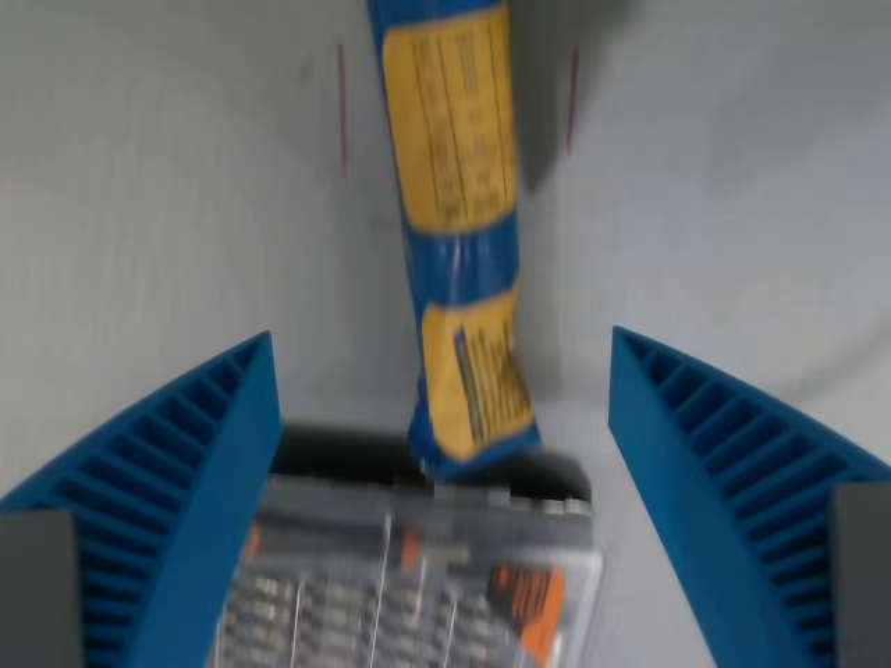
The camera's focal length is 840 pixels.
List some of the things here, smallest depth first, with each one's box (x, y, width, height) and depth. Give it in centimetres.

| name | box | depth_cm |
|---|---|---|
| blue and yellow tube | [369, 0, 171, 479] | 19.8 |
| clear plastic case | [209, 477, 394, 191] | 27.9 |

